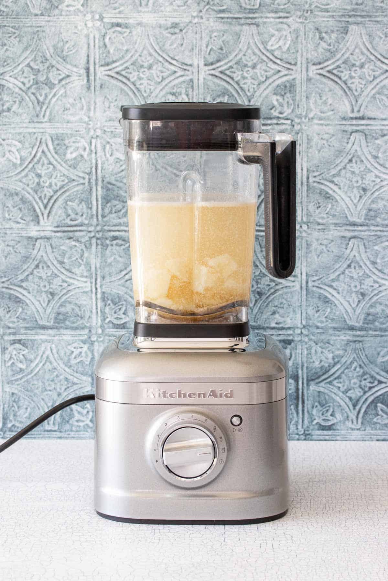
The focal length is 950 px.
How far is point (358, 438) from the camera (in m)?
1.214
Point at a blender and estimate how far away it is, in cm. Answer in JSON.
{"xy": [196, 323], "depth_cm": 97.8}
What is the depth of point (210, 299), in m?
0.984
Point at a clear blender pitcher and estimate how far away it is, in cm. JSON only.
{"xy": [202, 214], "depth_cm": 96.6}
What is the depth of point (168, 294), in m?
0.987
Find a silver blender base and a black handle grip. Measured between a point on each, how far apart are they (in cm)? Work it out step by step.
Silver blender base: pixel (203, 411), depth ≈ 93.4 cm
Black handle grip: pixel (277, 203), depth ≈ 95.6 cm
Gap in the image plane ≈ 22.0 cm
Depth gap = 95.6 − 93.4 = 2.2 cm
Distance = √(gap in the image plane² + depth gap²) = √(22.0² + 2.2²) = 22.1 cm
